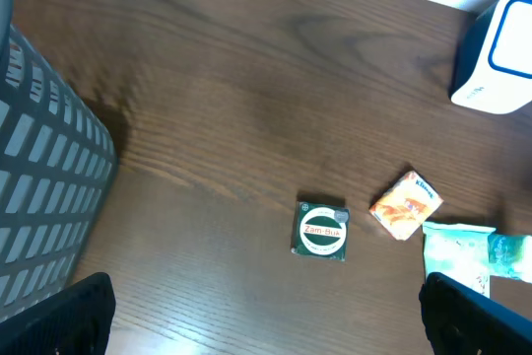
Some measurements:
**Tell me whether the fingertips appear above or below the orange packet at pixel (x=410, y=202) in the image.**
Below

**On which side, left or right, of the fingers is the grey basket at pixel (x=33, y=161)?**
Left

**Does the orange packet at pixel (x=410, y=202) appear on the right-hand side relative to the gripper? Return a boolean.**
True

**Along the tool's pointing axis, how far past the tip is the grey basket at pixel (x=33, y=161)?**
0.128 m

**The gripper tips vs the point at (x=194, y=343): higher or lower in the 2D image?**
Higher

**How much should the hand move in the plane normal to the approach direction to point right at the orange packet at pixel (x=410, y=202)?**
Right by 0.179 m; down by 0.126 m

